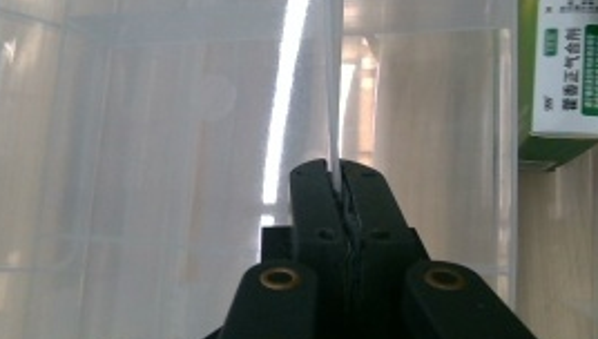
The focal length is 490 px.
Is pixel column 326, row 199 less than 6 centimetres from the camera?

No

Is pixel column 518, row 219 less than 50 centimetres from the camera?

Yes

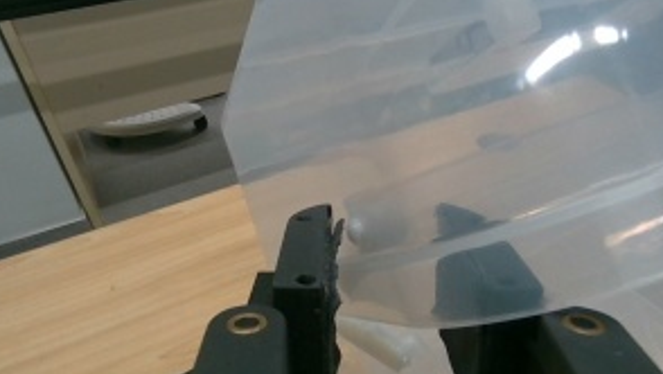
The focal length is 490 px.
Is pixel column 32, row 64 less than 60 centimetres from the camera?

No

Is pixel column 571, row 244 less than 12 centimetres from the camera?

Yes

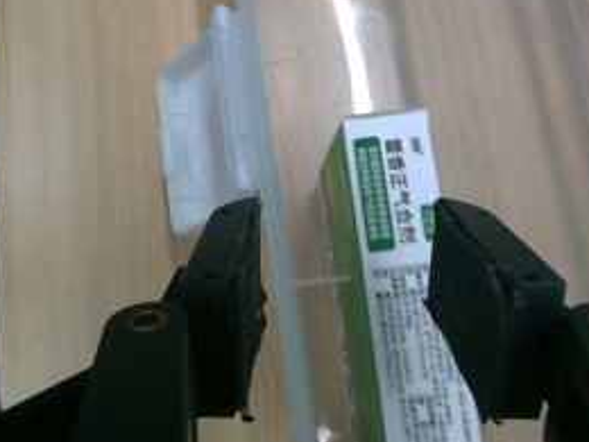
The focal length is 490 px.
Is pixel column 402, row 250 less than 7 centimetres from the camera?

No

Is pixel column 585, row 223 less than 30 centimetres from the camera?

Yes

